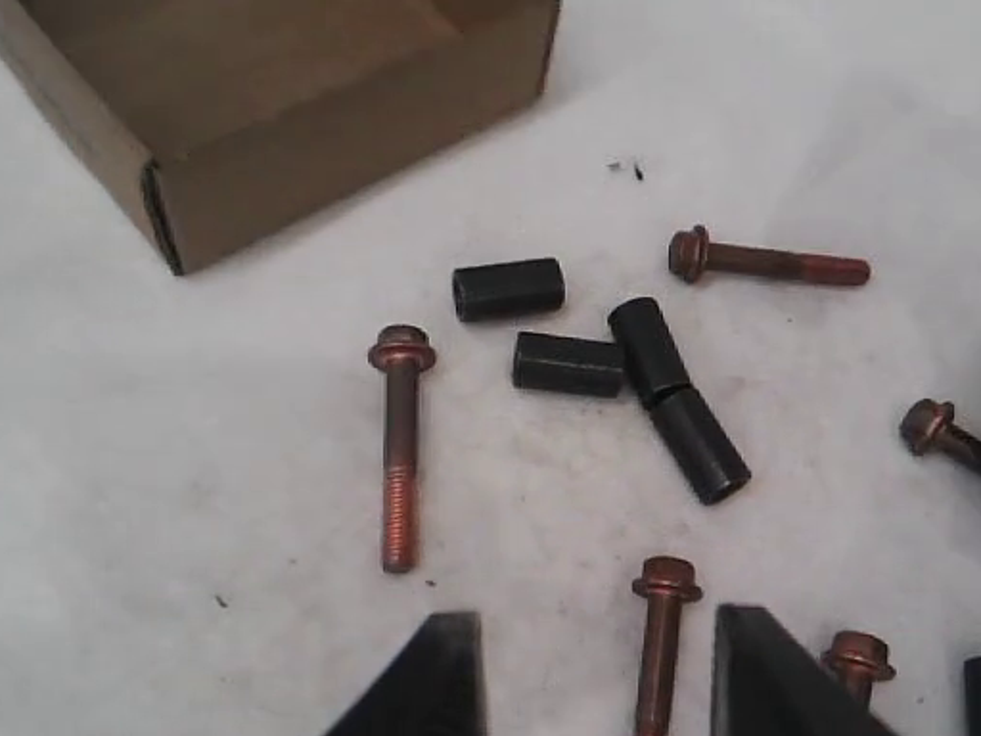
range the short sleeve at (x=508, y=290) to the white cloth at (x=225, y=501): 10 cm
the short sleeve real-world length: 3 cm
